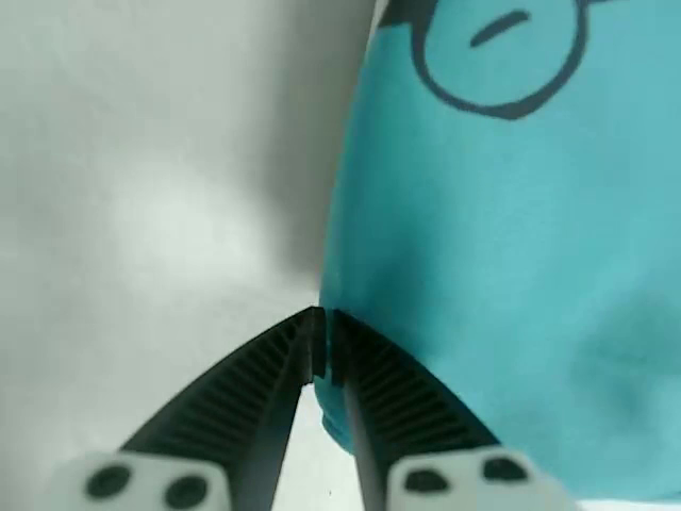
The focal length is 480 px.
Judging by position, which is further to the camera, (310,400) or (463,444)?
(310,400)

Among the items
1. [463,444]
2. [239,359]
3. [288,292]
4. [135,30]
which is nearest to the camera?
[463,444]

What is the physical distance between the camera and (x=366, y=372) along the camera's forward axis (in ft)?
0.345

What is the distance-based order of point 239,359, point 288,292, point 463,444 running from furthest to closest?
point 288,292 → point 239,359 → point 463,444

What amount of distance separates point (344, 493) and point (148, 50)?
178mm

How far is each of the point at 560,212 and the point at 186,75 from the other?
0.345 ft

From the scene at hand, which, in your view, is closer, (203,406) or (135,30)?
(203,406)

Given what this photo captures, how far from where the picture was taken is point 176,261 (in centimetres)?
15.9

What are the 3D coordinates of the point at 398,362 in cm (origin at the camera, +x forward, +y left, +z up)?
(10.8, -1.1, -2.4)

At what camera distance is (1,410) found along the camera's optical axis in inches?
7.52

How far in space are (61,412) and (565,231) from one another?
194 mm

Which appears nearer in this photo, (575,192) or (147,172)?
(575,192)

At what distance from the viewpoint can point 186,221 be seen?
153 mm

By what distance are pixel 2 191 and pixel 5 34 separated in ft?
0.156

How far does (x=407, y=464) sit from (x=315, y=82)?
0.102m

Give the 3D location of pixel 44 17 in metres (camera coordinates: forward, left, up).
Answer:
(0.130, 0.084, 0.065)

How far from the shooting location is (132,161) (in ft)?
0.478

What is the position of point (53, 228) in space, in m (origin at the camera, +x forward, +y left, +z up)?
(0.156, 0.097, 0.009)

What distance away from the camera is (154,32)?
13.1 cm

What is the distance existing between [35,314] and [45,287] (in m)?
0.013

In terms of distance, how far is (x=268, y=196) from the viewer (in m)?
0.148

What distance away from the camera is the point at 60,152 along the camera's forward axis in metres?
0.146

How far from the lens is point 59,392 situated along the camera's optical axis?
0.608 ft
